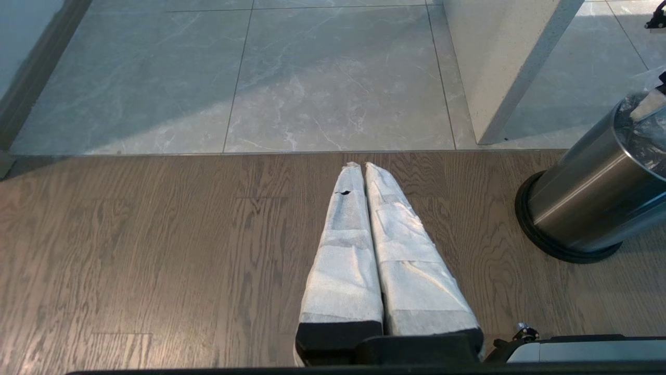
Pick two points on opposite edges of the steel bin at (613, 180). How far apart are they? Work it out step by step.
Real size ≈ 17.9 cm
Edge pixels: (579, 139), (651, 225)
Size in the image = √((651 − 579)² + (225 − 139)²) = 112 px
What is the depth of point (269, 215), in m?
0.799
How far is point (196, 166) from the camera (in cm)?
86.9
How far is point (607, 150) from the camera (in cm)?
52.2
